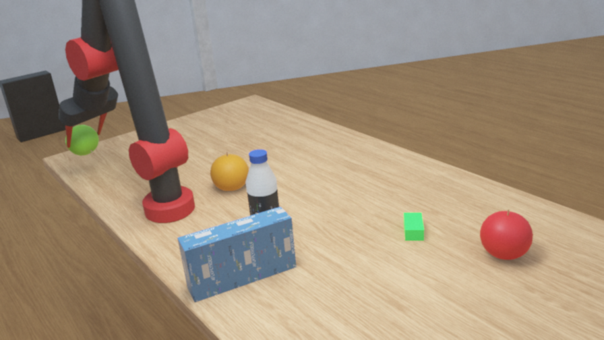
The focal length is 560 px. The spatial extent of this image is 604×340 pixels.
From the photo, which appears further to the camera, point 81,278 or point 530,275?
point 81,278

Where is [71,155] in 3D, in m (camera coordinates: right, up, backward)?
(-0.583, 0.037, -1.405)

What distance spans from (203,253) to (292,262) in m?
0.15

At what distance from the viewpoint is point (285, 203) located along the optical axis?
1.10 m

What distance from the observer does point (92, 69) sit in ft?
3.31

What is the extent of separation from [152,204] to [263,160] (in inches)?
11.11

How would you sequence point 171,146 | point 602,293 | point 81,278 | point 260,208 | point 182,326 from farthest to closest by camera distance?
point 81,278
point 182,326
point 171,146
point 260,208
point 602,293

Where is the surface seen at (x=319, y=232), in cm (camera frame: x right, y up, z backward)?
(3.2, -11.1, -99.5)

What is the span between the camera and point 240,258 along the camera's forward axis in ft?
2.78

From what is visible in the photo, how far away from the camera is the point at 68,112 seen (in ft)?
3.60

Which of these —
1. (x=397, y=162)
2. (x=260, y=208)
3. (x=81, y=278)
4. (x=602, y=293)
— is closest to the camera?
(x=602, y=293)

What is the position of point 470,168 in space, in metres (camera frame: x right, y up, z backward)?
(0.788, 0.008, -2.608)

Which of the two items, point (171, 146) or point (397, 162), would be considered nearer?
point (171, 146)

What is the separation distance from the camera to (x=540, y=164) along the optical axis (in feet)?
8.50

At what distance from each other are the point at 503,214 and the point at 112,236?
2.329ft

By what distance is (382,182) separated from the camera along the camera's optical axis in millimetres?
1149

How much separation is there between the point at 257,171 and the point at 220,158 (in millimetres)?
245

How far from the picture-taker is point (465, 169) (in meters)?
2.60

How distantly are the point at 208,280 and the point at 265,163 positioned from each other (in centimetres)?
21.1

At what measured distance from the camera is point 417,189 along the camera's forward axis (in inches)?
43.69

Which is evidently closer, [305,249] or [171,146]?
[305,249]

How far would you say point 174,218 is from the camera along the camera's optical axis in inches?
41.70

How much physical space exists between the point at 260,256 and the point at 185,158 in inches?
11.59
